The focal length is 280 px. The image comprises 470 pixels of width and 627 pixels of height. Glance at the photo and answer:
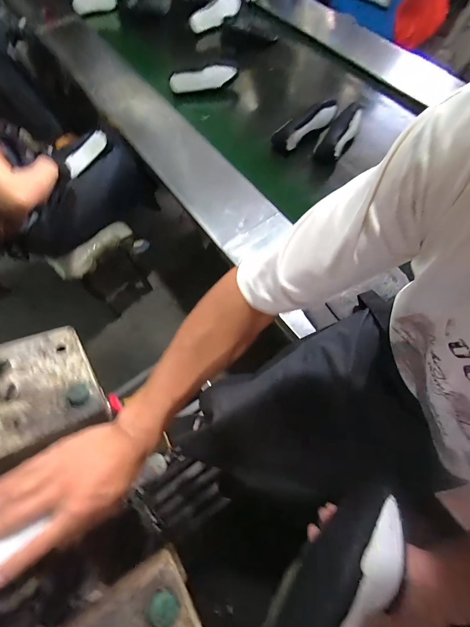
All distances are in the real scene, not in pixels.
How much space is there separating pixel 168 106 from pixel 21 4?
1.092m

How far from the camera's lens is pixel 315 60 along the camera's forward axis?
1191mm

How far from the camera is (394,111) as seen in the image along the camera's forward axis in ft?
3.670

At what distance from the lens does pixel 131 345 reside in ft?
4.923

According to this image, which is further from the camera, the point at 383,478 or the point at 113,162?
the point at 113,162

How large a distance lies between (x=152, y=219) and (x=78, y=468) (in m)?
1.196

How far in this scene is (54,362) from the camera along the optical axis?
2.131 ft

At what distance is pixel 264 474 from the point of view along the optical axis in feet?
1.841

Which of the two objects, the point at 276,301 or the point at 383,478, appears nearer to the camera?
the point at 276,301

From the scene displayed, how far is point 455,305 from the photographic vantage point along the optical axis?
0.833 feet

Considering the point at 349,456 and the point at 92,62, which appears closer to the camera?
the point at 349,456

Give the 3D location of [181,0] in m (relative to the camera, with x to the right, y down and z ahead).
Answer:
(-0.239, -1.395, 1.260)

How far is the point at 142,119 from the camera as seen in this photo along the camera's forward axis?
4.515 ft

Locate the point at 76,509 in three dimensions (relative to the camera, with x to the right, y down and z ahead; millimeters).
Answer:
(-167, 207, 298)

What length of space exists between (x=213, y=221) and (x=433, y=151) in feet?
2.374

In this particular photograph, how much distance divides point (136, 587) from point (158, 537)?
0.581 metres

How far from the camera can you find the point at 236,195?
3.021ft

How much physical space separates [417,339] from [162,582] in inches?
22.96

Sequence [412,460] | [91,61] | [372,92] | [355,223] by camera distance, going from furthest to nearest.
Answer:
[91,61], [372,92], [412,460], [355,223]

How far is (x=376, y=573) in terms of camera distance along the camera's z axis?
30.0 cm

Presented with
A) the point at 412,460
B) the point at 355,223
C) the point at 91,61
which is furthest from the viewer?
the point at 91,61

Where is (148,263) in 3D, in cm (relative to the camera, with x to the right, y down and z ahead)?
(-41.0, -23.9, 134.4)

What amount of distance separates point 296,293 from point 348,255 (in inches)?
2.49
